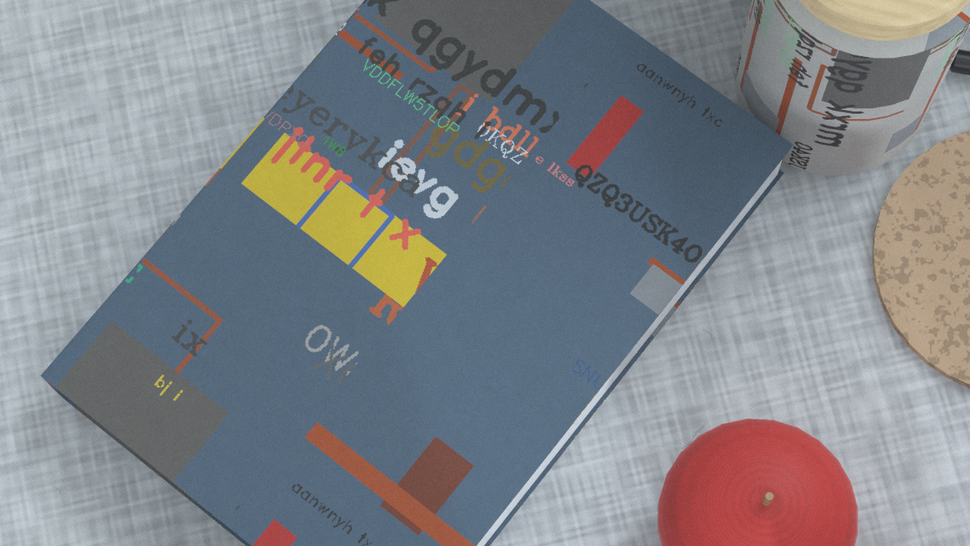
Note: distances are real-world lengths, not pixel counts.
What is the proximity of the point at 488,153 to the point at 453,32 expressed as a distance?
4.7 centimetres

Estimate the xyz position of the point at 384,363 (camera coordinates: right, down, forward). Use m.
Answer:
(-0.034, 0.030, 0.714)

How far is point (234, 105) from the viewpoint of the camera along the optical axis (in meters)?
0.774

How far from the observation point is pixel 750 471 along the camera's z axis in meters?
0.671

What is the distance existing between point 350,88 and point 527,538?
168 millimetres

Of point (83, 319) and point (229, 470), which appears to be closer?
point (229, 470)

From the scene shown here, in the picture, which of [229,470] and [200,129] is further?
[200,129]

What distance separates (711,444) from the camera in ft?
2.243

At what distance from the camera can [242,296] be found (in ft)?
2.368

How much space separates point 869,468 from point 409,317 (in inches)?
6.56

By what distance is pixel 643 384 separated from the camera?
0.741 m

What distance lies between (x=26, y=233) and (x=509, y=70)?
0.184 meters

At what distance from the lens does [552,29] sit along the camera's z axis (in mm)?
746

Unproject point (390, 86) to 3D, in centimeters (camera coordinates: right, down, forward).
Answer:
(-3.3, -6.5, 74.2)

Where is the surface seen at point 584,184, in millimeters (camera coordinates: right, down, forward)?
(34, -30, 730)

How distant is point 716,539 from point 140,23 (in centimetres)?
29.0

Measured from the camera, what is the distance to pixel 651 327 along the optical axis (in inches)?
28.90

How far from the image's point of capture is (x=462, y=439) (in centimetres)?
70.6

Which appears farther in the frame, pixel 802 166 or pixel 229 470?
pixel 802 166

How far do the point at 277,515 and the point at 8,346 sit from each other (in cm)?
12.4

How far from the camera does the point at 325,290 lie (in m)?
0.722
